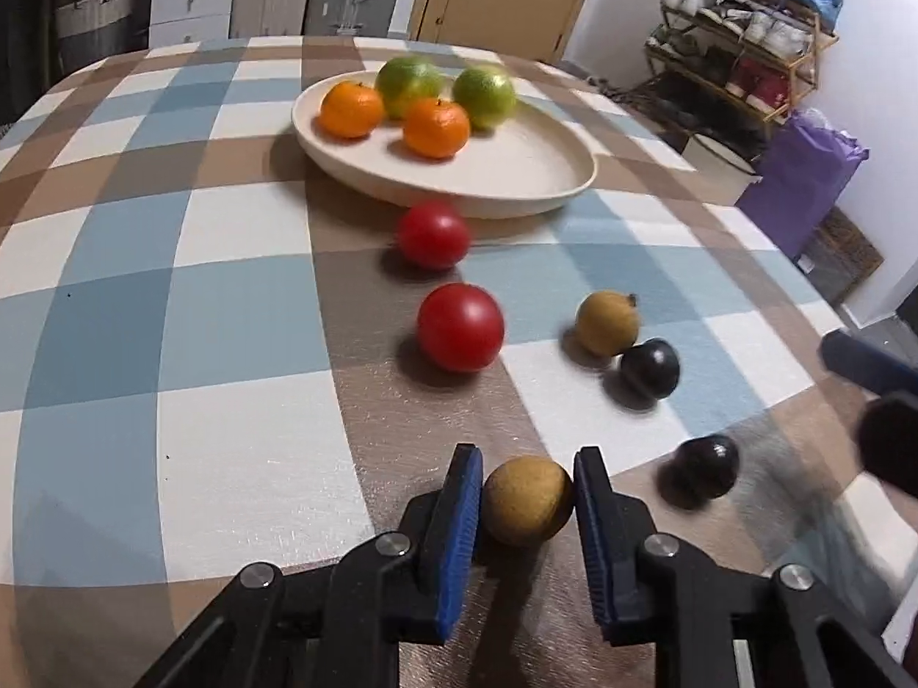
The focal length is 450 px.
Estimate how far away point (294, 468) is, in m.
0.146
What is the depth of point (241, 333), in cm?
17.3
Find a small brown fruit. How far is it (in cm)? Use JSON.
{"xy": [529, 490], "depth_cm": 12.6}
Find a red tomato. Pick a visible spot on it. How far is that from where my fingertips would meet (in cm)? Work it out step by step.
Where the fingertips would meet: at (525, 460), depth ≈ 13.1 cm
Red tomato: at (460, 321), depth ≈ 18.0 cm
Ahead = object depth - fingertip depth = 18.0 - 13.1 = 4.9 cm
Right of the fingertips ≈ -2.6 cm
Down from the fingertips ≈ -4.3 cm
Straight-line distance = √(ahead² + right² + down²) = √(4.9² + (-2.6)² + (-4.3)²) = 7.0 cm
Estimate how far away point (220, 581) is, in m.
0.108
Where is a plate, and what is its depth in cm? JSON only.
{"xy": [525, 168], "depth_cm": 35.0}
